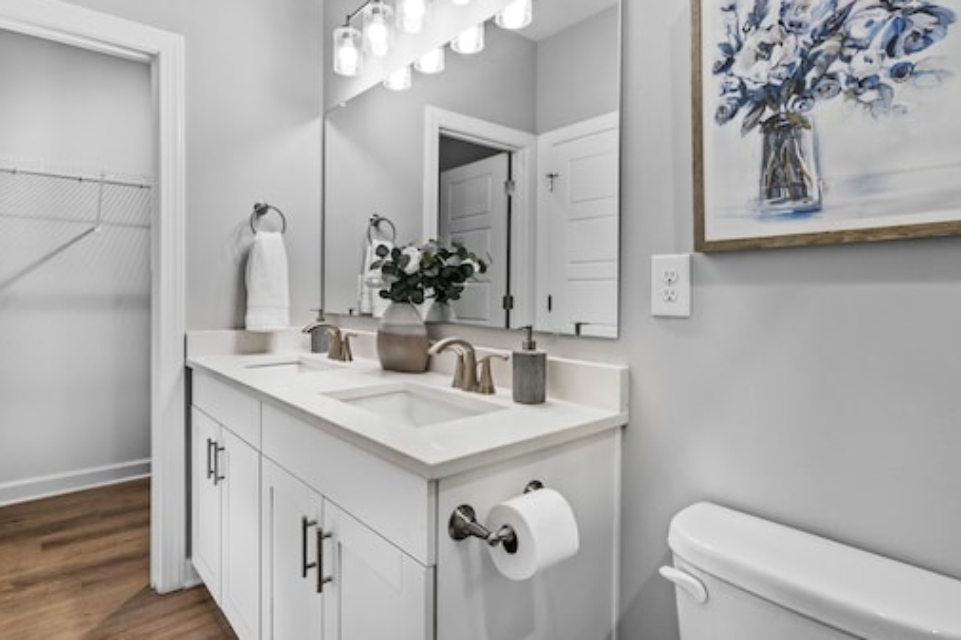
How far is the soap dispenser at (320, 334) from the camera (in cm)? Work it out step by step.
Edge pixels: (319, 308), (319, 353)
Actual span ≈ 17.1 cm
Span in the image = 353 - 308 = 45 px
Focal length ≈ 570 px
Depth = focal length * actual span / span in the image = 570 * 17.1 / 45 = 216.6 cm
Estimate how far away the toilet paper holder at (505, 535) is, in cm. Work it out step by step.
Edge pixels: (449, 535), (542, 484)
Actual span ≈ 17.1 cm
Span in the image = sqrt((542 - 449)^2 + (535 - 484)^2) = 106 px
Depth = focal length * actual span / span in the image = 570 * 17.1 / 106 = 92.0 cm
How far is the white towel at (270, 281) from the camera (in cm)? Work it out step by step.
Edge pixels: (267, 230), (267, 332)
Actual span ≈ 37.9 cm
Span in the image = 332 - 230 = 102 px
Depth = focal length * actual span / span in the image = 570 * 37.9 / 102 = 211.8 cm
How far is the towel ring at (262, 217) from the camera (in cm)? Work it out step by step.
Edge pixels: (248, 220), (287, 220)
Actual span ≈ 14.9 cm
Span in the image = 287 - 248 = 39 px
Depth = focal length * actual span / span in the image = 570 * 14.9 / 39 = 217.8 cm
